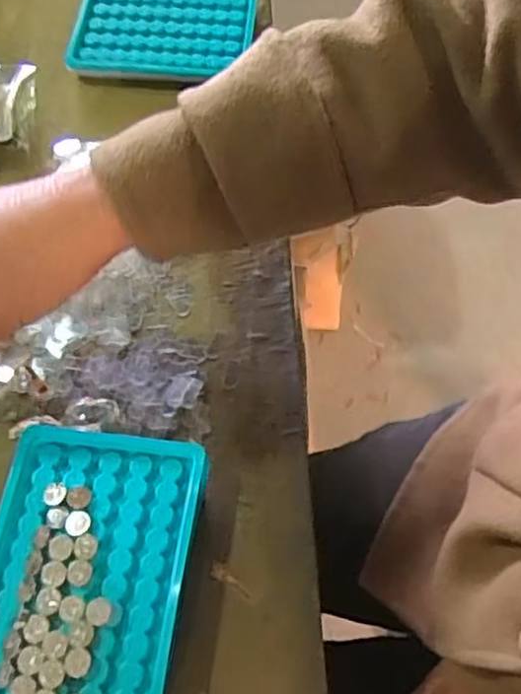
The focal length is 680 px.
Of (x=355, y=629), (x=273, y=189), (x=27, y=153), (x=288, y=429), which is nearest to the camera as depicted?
(x=273, y=189)

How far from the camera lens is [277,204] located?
0.990 feet

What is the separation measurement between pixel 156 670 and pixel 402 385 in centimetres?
85.8

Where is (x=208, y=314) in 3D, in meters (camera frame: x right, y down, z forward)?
(-0.030, -0.020, 0.407)

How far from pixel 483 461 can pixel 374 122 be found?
243mm

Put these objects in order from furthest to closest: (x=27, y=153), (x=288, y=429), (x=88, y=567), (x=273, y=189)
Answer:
(x=27, y=153)
(x=288, y=429)
(x=88, y=567)
(x=273, y=189)

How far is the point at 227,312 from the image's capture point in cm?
40.8

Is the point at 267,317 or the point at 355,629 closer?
the point at 267,317

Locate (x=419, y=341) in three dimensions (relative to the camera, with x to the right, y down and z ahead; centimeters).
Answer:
(27.1, -1.1, 114.4)

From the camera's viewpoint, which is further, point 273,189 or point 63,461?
point 63,461

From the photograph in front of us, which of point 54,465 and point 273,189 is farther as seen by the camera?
point 54,465

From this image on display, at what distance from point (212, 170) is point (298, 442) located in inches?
6.31

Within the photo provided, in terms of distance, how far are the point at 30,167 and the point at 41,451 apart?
0.21 metres

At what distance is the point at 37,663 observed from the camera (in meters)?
0.31

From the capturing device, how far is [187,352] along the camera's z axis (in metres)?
0.40

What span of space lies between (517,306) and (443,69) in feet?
2.96

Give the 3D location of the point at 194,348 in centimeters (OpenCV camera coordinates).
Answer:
(-3.8, 0.0, 39.8)

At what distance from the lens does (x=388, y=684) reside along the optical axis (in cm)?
54.9

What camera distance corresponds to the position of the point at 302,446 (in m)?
0.37

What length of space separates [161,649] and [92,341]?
0.17m

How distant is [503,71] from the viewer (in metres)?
0.27

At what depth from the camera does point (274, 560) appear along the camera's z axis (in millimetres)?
346

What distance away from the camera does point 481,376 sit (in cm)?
112.6
